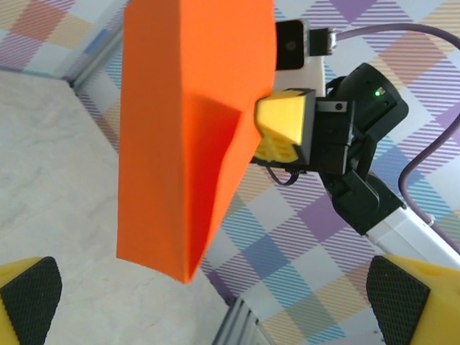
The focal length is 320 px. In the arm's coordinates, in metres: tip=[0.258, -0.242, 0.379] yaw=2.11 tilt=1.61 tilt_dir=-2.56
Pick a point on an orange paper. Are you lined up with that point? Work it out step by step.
Orange paper: pixel (199, 62)
Going straight down, the gripper lands: below the image
Offset right in the image ≈ -0.039 m
Offset up in the image ≈ 0.100 m
Image right, in the arm's axes = (cos(yaw), sin(yaw)) = (cos(2.11), sin(2.11)) = (-0.513, 0.858)
Image up, in the arm's axes = (-sin(yaw), cos(yaw)) = (-0.858, -0.513)
Move = offset right × image right + offset up × image up = -0.039 × (-0.513, 0.858) + 0.100 × (-0.858, -0.513) = (-0.066, -0.085) m
New position = tip + move = (0.258, -0.242) + (-0.066, -0.085) = (0.192, -0.327) m
Length of the move = √((-0.066)² + (-0.085)²) = 0.108 m
Lined up (within 0.02 m)? 0.108 ≥ 0.02, so no
